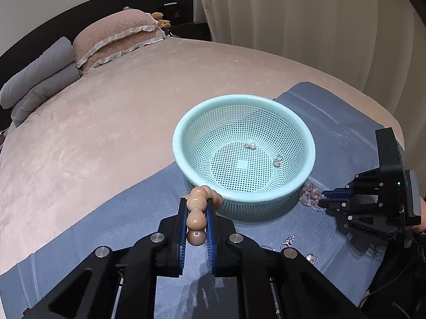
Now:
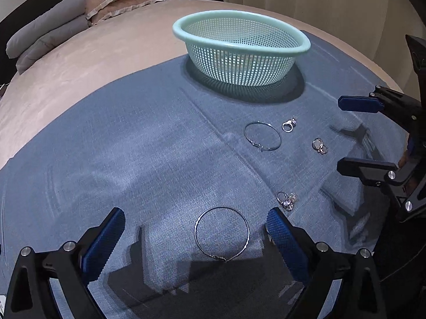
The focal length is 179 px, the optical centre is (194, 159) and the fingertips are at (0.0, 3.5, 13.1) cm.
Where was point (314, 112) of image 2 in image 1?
[310, 220]
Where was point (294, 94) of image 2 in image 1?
[293, 199]
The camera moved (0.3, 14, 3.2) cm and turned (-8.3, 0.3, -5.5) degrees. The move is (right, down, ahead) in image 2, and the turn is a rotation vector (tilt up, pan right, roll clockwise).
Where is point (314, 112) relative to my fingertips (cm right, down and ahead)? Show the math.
Match in image 1: (310, 220)
Lens distortion: too large to triangulate
Estimated depth ≈ 19.9 cm
Right of the camera ≈ 16.4 cm
Down from the camera ≈ -6.5 cm
From the fingertips = (right, down, depth) - fingertips = (16.4, -6.5, 19.9) - (0.0, 3.5, 13.1) = (16.4, -10.0, 6.8) cm
If I closed now, would that point be between the fingertips? no
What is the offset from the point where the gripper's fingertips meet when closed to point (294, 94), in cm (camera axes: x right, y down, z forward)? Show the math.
Match in image 1: (293, 199)
Lens distortion: too large to triangulate
Estimated depth ≈ 22.1 cm
Right of the camera ≈ 14.8 cm
Down from the camera ≈ -9.6 cm
From the fingertips = (right, down, depth) - fingertips = (14.8, -9.6, 22.1) - (0.0, 3.5, 13.1) = (14.8, -13.1, 9.0) cm
If I closed now, would that point be between the fingertips? no
